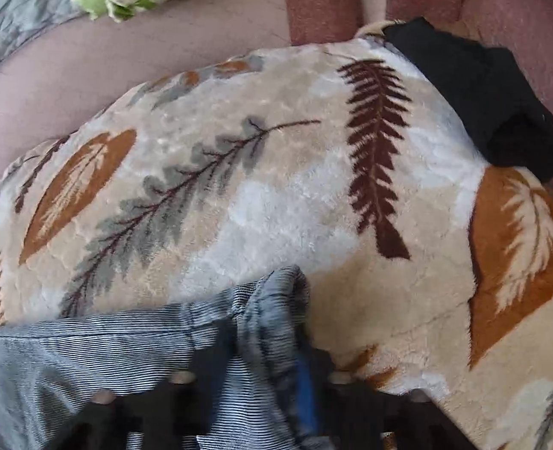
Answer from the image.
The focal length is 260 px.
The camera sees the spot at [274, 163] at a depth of 15.9 cm.
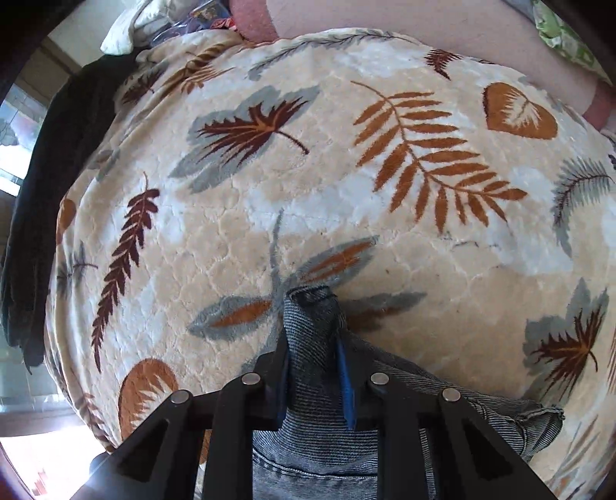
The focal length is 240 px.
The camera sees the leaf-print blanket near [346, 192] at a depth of 16.3 cm.
